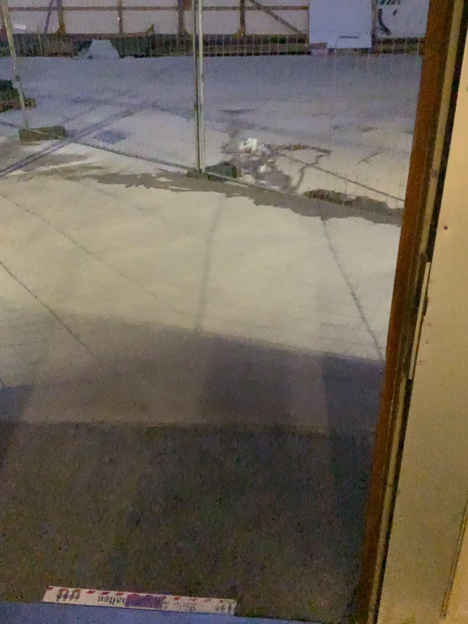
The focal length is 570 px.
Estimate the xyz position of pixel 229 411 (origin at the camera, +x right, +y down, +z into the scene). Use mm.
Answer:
(-16, 414, 2381)

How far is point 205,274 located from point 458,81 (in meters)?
3.08

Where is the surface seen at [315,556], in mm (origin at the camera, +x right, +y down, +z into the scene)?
(244, 726, 1712)

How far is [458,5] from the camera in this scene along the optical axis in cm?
76

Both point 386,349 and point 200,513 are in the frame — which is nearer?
point 386,349

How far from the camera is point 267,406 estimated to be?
2.41 meters

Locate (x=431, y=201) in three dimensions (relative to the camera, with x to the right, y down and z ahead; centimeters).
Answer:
(30, -17, 87)

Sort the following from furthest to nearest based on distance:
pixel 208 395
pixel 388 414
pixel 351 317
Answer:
pixel 351 317 > pixel 208 395 > pixel 388 414

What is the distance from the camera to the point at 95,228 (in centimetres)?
482

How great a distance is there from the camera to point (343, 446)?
217cm

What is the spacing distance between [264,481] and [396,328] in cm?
110

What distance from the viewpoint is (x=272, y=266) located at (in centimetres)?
392

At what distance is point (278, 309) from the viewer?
3295 mm

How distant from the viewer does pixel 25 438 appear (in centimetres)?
222

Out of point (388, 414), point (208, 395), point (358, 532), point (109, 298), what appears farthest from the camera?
point (109, 298)

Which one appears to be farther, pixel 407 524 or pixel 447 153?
pixel 407 524

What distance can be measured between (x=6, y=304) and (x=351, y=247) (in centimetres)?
240

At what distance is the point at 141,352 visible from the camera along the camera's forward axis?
9.35 feet

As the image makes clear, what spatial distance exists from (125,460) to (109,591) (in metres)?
0.55

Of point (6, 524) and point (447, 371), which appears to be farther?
point (6, 524)

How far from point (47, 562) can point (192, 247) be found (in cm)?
291

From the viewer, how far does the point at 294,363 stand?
8.96 feet

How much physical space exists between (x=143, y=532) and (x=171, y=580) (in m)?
0.20
